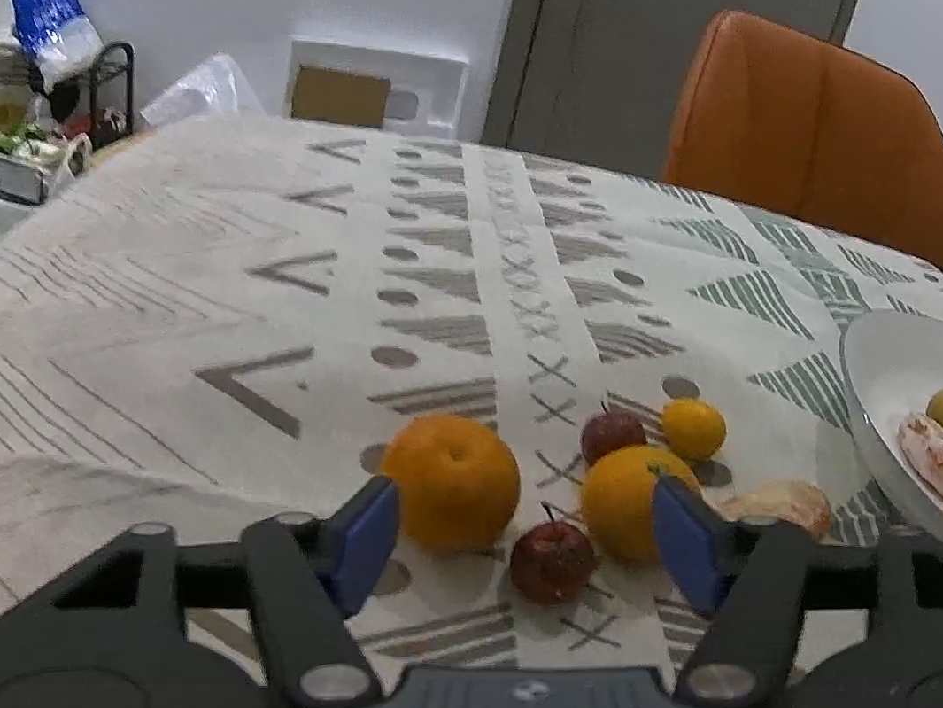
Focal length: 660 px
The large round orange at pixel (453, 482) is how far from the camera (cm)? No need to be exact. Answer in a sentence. The range from the camera to the large round orange at pixel (453, 482) is 18cm.
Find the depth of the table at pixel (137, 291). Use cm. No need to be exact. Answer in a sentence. The table at pixel (137, 291) is at a depth of 25cm.
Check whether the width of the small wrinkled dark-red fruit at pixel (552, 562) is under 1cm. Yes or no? No.
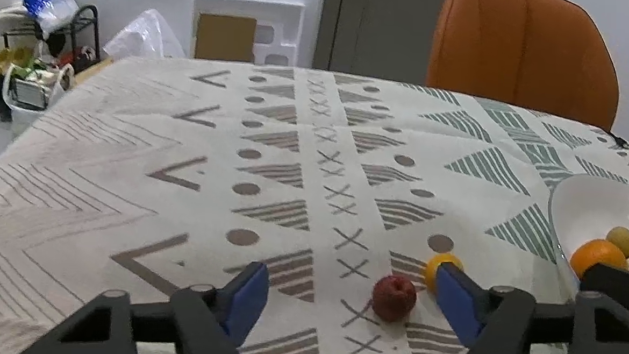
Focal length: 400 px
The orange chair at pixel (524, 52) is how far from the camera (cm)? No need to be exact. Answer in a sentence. The range from the camera to the orange chair at pixel (524, 52) is 74cm.
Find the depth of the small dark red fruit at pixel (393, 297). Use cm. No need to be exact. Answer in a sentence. The small dark red fruit at pixel (393, 297) is at a depth of 20cm.
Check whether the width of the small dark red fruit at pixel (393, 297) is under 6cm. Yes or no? Yes.
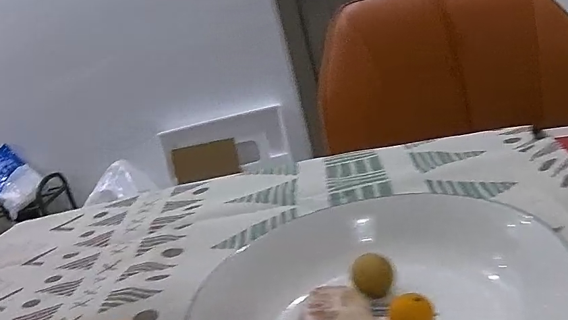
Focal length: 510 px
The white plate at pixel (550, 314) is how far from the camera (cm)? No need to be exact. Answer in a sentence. The range from the camera to the white plate at pixel (550, 314) is 21cm.
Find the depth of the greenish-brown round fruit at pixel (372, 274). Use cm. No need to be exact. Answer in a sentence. The greenish-brown round fruit at pixel (372, 274) is at a depth of 29cm.
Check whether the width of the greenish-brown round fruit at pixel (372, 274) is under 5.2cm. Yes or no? Yes.
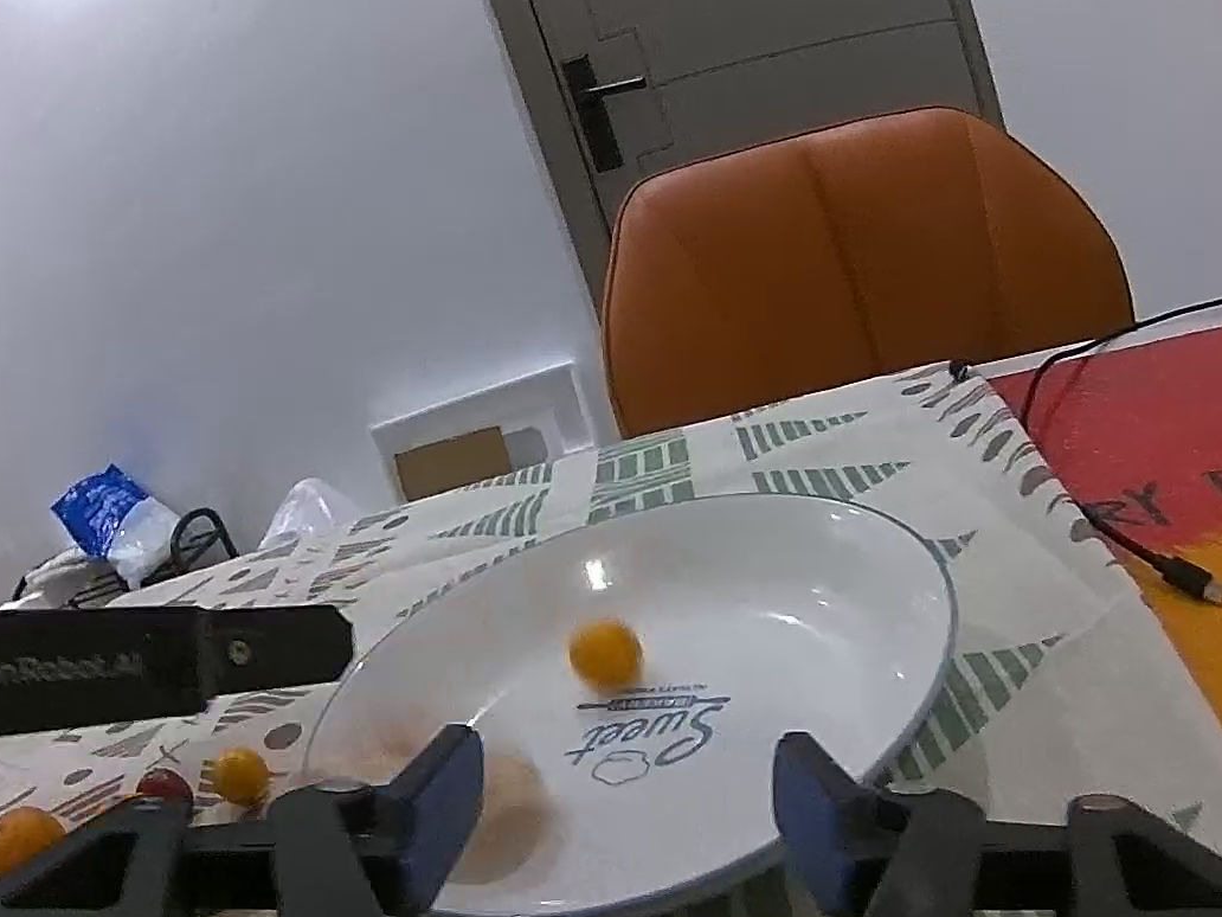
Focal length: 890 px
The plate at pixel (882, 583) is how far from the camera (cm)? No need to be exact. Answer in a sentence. The range from the camera to the plate at pixel (882, 583) is 27cm.
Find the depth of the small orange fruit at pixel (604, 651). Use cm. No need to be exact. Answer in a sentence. The small orange fruit at pixel (604, 651) is at a depth of 30cm.
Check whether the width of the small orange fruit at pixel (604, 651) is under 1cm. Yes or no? No.
